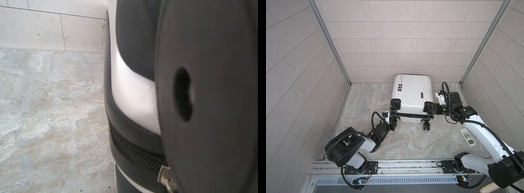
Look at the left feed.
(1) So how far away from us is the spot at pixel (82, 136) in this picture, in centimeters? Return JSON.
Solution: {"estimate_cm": 26.6}
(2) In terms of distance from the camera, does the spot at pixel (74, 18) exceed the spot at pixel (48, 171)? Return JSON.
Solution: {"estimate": true}
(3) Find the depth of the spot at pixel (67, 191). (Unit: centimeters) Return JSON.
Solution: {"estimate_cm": 20.3}
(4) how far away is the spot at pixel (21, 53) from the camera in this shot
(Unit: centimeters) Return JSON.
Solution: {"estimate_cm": 45.0}
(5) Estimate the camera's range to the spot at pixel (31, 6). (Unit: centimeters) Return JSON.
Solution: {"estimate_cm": 46.5}
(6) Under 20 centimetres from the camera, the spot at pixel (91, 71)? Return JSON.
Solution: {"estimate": false}
